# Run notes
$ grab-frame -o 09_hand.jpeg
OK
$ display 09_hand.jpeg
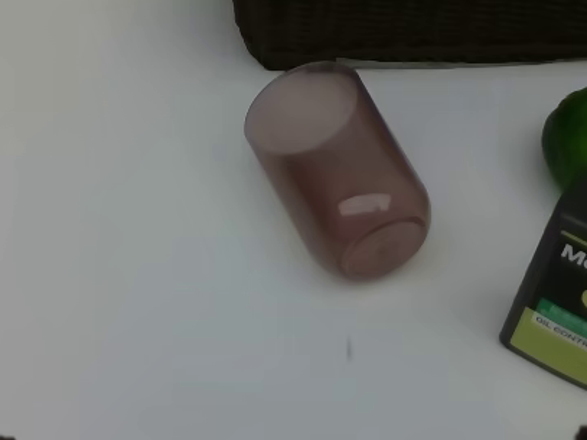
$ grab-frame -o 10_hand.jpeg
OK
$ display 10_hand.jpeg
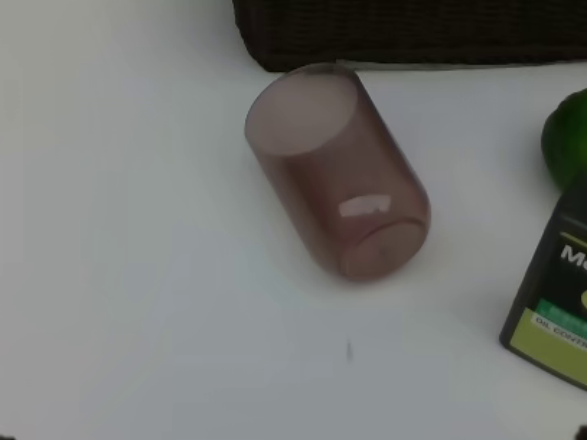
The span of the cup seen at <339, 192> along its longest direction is 4.5 inches.
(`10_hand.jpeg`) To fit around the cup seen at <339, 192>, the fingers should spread 2.4 inches.
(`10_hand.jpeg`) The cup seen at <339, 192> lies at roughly 16.0 inches from the camera.
